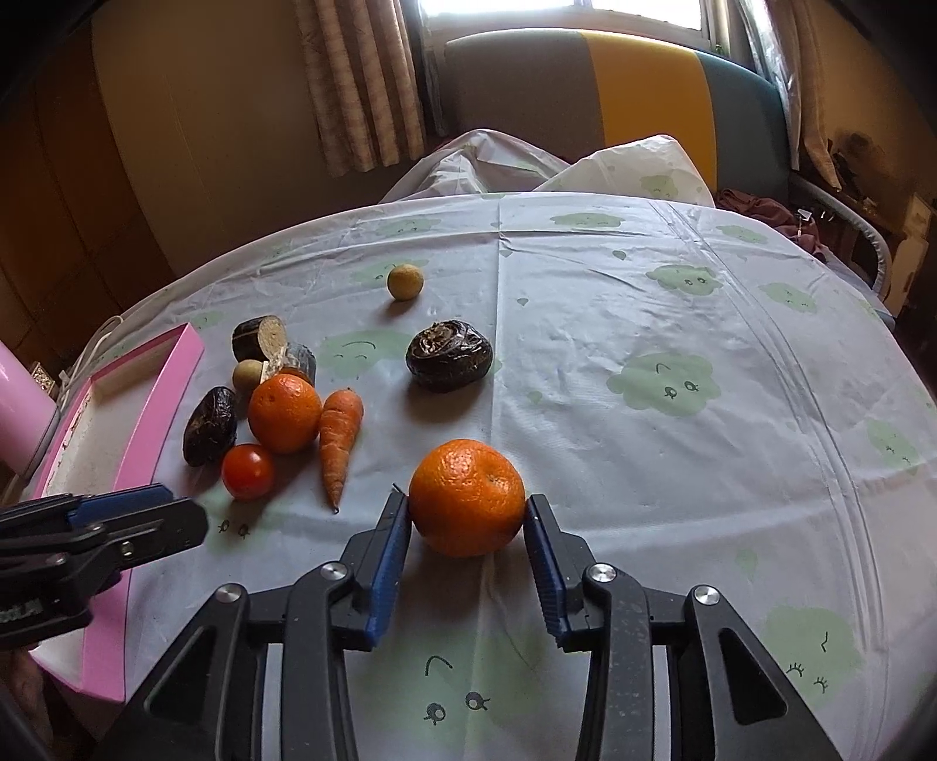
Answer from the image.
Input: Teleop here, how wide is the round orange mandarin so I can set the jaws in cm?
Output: 3.8 cm
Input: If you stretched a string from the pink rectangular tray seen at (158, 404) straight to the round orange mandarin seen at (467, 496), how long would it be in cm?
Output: 23.6 cm
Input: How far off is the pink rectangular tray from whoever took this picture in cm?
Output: 18.8 cm
